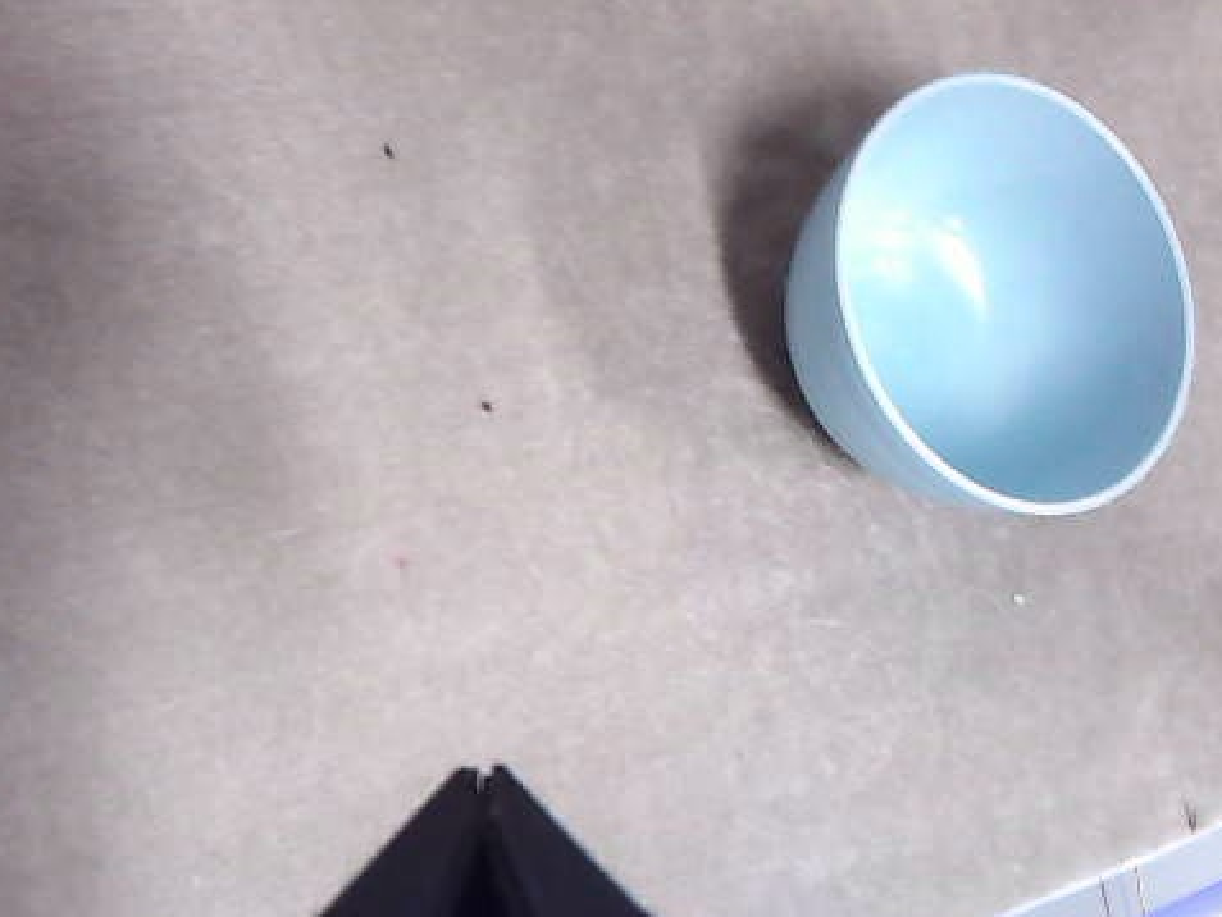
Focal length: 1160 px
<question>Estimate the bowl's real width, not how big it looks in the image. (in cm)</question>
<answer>11.7</answer>
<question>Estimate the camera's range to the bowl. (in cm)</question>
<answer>36.1</answer>
